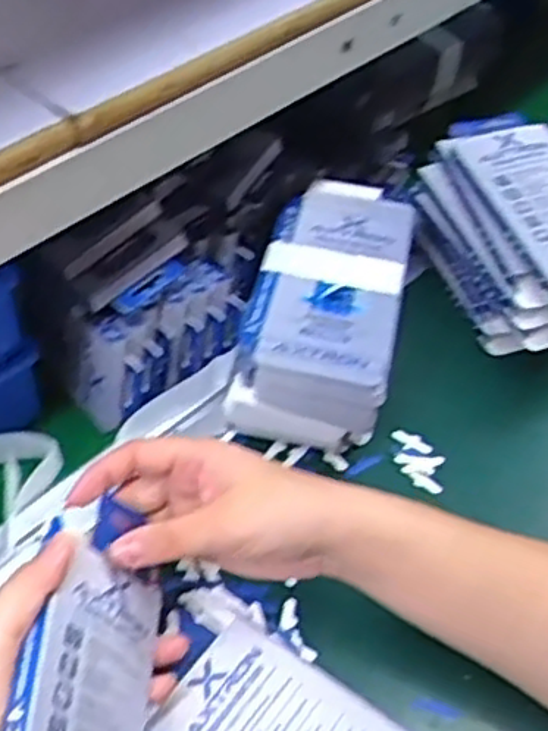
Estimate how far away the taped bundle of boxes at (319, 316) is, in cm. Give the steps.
Endpoints: (355, 184), (293, 444)
True span ≈ 18.2 cm
Apparent span = √((355 − 293)² + (444 − 184)²) = 267 px
Focal length ≈ 890 px
Distance from the camera = focal length × true span ÷ apparent span = 890 × 18.2 ÷ 267 = 60.7 cm
